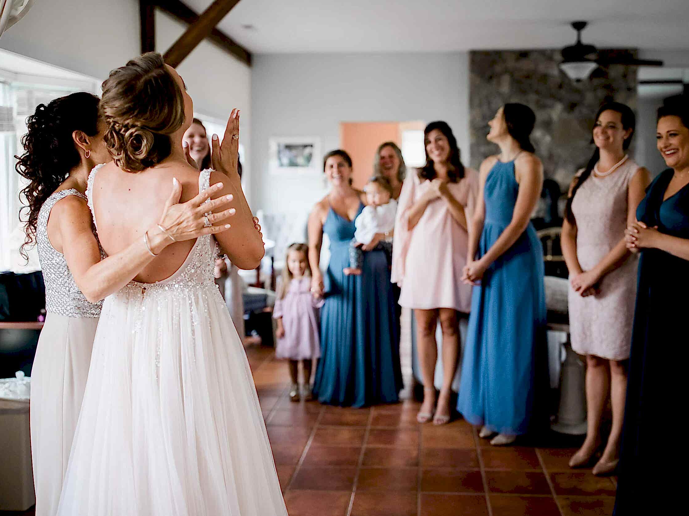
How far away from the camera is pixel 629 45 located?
8.03 meters

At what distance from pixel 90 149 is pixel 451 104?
22.1 ft

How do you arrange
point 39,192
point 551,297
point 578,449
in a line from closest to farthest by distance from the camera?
point 39,192 < point 578,449 < point 551,297

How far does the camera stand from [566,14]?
652cm

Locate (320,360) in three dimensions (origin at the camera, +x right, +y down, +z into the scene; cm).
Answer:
(-15, 65, 421)

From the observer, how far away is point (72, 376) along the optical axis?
6.73 ft

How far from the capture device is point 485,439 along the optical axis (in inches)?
135

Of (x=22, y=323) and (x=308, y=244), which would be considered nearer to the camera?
(x=22, y=323)

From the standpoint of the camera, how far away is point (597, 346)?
113 inches

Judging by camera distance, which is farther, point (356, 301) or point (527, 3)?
point (527, 3)

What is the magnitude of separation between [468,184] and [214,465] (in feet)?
7.97

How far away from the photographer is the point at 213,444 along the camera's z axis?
162cm

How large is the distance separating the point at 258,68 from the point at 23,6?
21.7 feet

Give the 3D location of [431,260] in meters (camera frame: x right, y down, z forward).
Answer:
(0.48, 0.02, 3.66)

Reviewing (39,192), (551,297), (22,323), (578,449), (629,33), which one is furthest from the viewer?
(629,33)

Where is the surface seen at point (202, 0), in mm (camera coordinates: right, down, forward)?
(-1278, -2320, 6012)

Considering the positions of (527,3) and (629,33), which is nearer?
(527,3)

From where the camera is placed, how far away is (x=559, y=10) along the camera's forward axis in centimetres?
635

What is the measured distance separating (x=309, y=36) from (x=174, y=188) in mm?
6352

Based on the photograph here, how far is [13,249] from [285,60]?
537 centimetres

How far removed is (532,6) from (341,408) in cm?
432

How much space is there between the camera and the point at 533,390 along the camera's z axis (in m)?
3.27

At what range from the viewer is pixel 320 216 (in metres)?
4.10
